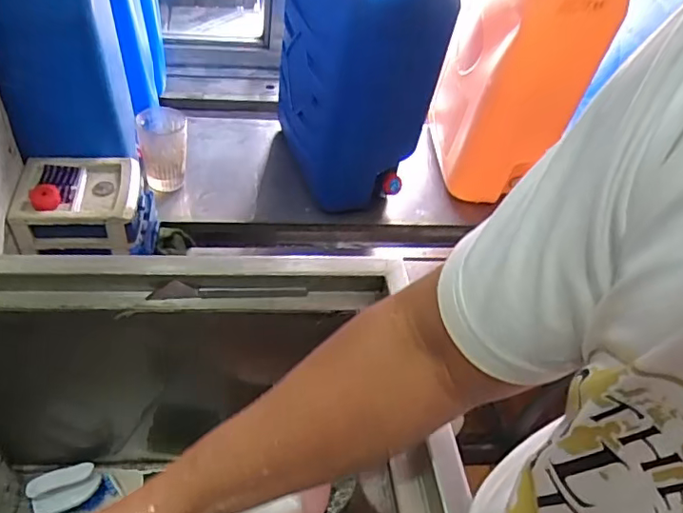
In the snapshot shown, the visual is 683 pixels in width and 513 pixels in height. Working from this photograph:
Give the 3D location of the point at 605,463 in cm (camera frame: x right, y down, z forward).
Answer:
(11.1, 8.9, 24.3)

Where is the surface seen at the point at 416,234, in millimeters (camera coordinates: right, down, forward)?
(134, -38, 1069)

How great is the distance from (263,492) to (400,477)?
5.60 inches

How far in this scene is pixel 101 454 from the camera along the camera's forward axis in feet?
2.552

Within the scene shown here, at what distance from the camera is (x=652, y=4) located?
1.015 meters

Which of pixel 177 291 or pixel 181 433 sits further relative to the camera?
pixel 181 433

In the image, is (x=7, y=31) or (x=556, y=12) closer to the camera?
(x=7, y=31)

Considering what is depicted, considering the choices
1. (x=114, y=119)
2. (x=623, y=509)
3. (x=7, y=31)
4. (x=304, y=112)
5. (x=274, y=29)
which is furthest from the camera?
(x=274, y=29)

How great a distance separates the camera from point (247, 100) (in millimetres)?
1219

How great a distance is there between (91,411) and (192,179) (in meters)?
0.440

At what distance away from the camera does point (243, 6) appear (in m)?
1.554

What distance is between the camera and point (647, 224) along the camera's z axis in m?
0.228

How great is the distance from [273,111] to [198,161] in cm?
24.6

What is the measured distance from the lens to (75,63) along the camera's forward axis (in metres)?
0.703

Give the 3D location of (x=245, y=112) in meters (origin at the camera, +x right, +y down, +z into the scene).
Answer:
(-0.210, -0.303, 1.179)

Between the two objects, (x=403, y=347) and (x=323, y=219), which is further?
(x=323, y=219)

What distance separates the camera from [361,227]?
1010 mm

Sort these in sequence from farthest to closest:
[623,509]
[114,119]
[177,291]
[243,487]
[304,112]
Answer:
[304,112], [114,119], [177,291], [243,487], [623,509]

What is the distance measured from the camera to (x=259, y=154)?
1095 mm

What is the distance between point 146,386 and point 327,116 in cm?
54.6

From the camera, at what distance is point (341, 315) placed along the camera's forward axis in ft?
1.897

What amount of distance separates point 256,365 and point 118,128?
16.54 inches

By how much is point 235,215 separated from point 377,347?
664 millimetres
